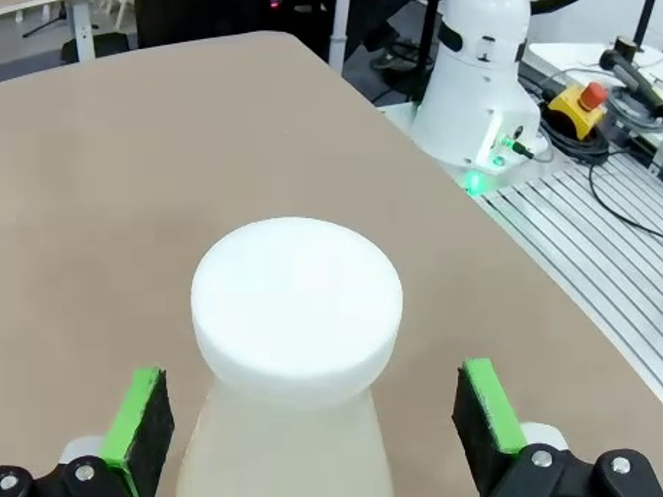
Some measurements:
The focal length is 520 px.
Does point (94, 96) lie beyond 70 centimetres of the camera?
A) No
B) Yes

A)

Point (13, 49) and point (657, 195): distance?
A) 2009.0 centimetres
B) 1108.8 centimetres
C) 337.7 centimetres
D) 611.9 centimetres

C)

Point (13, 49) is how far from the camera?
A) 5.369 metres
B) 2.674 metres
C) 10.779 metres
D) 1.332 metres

B)

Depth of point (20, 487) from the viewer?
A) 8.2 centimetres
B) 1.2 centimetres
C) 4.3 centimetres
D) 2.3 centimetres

A)

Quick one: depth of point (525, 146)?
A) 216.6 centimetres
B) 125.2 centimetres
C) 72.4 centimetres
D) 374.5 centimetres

C)

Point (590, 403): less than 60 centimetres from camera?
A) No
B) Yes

B)

